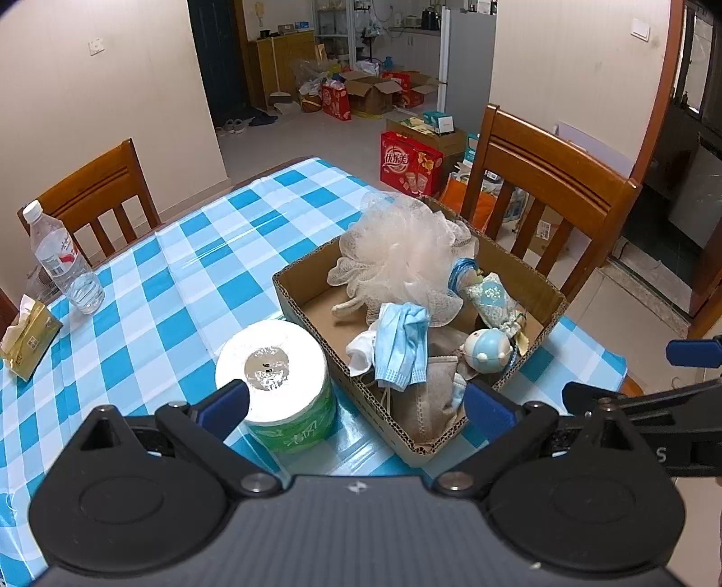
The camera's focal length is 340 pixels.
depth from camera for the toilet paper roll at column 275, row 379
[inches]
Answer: 10.6 in.
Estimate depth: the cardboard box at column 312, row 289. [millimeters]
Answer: 426 mm.
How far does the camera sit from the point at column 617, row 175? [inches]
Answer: 18.2 in.
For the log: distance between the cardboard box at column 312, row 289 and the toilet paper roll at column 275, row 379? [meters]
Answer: 0.177 m.
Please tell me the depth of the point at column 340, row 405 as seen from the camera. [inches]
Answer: 14.0 in.
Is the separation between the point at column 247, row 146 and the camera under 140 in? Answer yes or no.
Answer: Yes.
